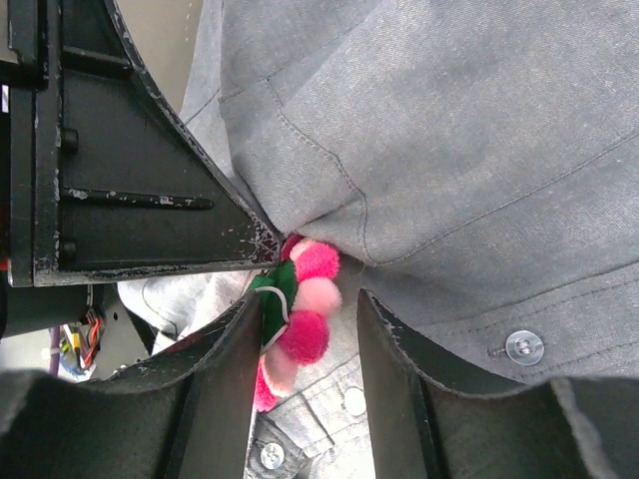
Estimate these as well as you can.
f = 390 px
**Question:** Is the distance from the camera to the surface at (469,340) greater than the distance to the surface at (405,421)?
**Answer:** yes

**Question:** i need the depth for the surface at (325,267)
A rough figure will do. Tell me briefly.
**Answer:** 154 mm or so.

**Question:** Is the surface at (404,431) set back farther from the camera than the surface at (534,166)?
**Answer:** no

